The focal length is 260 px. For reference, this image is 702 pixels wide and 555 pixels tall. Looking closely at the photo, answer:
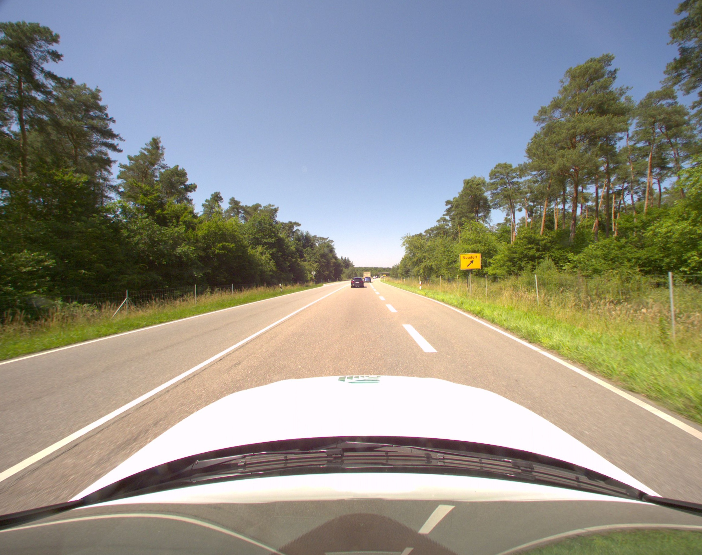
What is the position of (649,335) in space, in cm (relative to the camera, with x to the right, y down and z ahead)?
(608, 121, 544)

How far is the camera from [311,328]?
25.6 feet

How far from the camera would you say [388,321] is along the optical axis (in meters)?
8.58

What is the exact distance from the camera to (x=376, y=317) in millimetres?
9664

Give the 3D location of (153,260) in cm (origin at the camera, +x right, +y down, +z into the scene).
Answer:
(-1786, -132, 2323)

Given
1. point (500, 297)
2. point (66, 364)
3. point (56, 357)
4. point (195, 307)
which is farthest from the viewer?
point (195, 307)

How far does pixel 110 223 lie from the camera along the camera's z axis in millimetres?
19514

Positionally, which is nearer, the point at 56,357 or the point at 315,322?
the point at 56,357

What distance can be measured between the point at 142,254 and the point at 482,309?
23.7 metres

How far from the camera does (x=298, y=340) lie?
21.0ft

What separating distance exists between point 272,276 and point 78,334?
3413cm

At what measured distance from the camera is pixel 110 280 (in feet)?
56.6

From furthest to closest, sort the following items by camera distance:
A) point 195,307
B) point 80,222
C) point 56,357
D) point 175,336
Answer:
point 80,222, point 195,307, point 175,336, point 56,357

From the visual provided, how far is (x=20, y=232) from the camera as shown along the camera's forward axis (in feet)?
48.0

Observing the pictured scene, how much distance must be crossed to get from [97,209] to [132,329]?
811 inches

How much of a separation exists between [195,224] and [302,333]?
1082 inches

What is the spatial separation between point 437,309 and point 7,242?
918 inches

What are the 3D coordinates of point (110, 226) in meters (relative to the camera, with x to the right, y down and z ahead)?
(-17.96, -3.55, 19.24)

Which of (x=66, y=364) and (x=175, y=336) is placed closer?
(x=66, y=364)

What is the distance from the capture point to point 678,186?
15.4 metres

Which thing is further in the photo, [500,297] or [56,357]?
[500,297]

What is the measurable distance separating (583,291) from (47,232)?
28529 millimetres

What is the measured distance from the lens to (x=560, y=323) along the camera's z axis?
7168 mm
